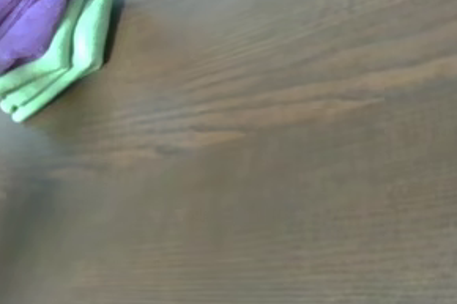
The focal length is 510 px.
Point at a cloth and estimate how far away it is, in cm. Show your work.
Position in the image: (26, 40)
Edges: (20, 14), (49, 41)
Size in pixels = √((49 - 20)² + (41 - 14)²) = 40 px
Actual size ≈ 4.3 cm
Distance = focal length × actual size / size in pixels = 510 × 4.3 / 40 = 54.8 cm
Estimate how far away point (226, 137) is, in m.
0.386
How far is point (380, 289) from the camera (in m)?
0.263
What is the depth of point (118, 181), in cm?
44.5
